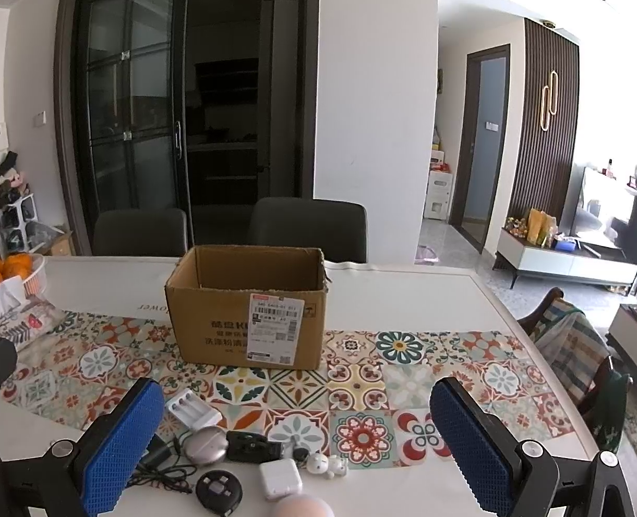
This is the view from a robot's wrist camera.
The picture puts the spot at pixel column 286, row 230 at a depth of 103.0 cm.
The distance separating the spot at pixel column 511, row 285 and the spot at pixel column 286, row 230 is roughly 224.7 cm.
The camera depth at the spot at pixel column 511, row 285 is 240.0 cm.
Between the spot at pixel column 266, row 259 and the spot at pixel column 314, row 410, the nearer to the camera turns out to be the spot at pixel column 314, row 410.
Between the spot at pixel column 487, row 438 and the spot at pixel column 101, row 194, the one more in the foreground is the spot at pixel column 487, row 438.
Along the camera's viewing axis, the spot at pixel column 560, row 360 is 55.5 cm out.
